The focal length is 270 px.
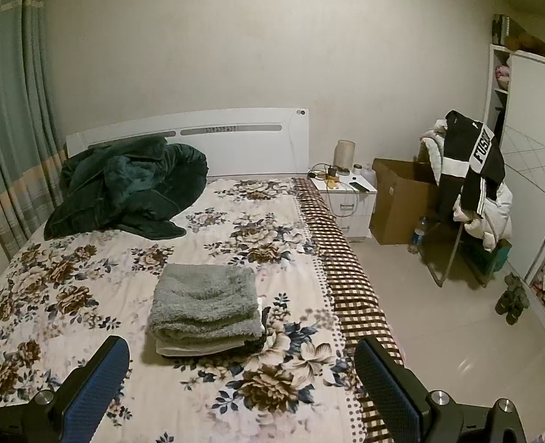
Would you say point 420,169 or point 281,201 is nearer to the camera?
point 281,201

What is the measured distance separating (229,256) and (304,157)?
113.5 centimetres

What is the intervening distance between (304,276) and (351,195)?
1032mm

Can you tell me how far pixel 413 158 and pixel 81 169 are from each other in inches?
101.33

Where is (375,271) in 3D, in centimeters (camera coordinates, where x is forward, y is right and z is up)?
(184.0, 74.4, -33.6)

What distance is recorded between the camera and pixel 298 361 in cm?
69.6

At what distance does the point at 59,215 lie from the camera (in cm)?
119.2

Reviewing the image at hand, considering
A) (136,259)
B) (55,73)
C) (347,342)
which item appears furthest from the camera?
(55,73)

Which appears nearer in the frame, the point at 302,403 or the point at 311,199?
the point at 302,403

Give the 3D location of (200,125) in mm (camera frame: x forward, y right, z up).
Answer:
(1777, -478, 676)

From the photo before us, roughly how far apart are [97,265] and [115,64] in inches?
56.59

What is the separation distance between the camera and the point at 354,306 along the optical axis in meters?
0.88

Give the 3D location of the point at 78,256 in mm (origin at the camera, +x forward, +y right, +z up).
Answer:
(1033, -900, -138)

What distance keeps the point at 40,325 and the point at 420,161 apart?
2.66m

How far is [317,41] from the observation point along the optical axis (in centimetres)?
160.8

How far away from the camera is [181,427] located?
507 mm

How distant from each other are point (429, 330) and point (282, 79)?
6.146 ft

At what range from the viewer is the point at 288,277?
996 mm

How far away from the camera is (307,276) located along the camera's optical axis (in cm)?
100.3

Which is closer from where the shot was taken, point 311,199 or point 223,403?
point 223,403

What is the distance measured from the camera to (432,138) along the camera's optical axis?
1.68 m

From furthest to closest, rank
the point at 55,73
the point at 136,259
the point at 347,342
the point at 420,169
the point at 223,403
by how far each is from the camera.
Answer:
1. the point at 420,169
2. the point at 55,73
3. the point at 136,259
4. the point at 347,342
5. the point at 223,403

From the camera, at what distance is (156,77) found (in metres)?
1.58
